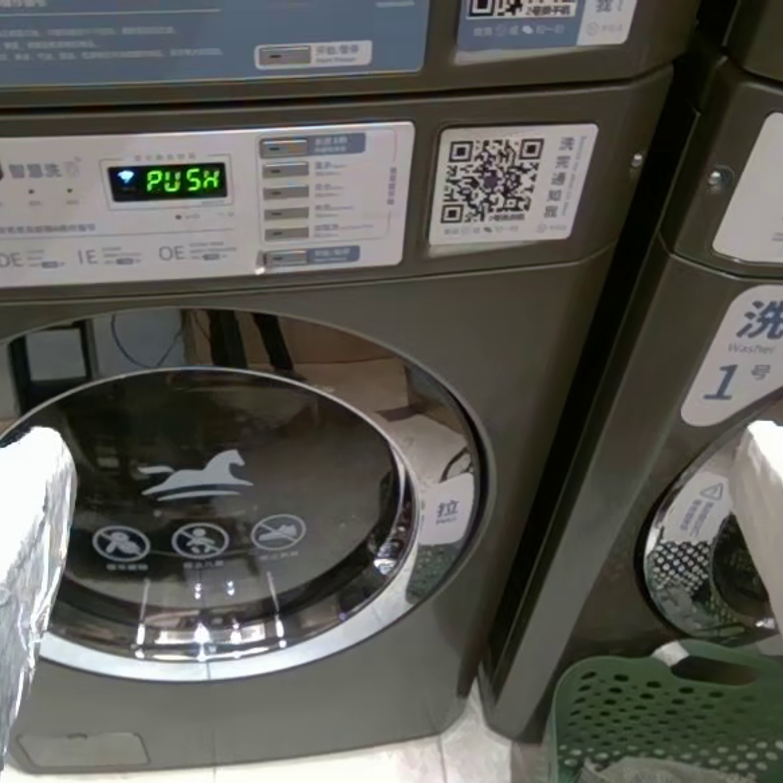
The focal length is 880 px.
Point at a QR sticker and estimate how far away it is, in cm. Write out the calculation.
Pixel: (512, 169)
Edges: (435, 187), (581, 182)
Span in pixels = sqrt((581 - 435)^2 + (187 - 182)^2) = 146 px
Physical span ≈ 9.9 cm
Distance from the camera = focal length * physical span / span in pixels = 880 * 9.9 / 146 = 59.7 cm
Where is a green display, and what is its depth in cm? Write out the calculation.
Pixel: (144, 183)
Edges: (111, 184), (227, 179)
Span in pixels = sqrt((227 - 111)^2 + (184 - 179)^2) = 116 px
Physical span ≈ 7.0 cm
Distance from the camera = focal length * physical span / span in pixels = 880 * 7.0 / 116 = 53.1 cm
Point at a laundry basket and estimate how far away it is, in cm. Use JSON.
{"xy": [632, 712], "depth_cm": 112.3}
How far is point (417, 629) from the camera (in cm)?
102.9
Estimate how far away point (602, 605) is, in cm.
99.3
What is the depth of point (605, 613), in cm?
100.3
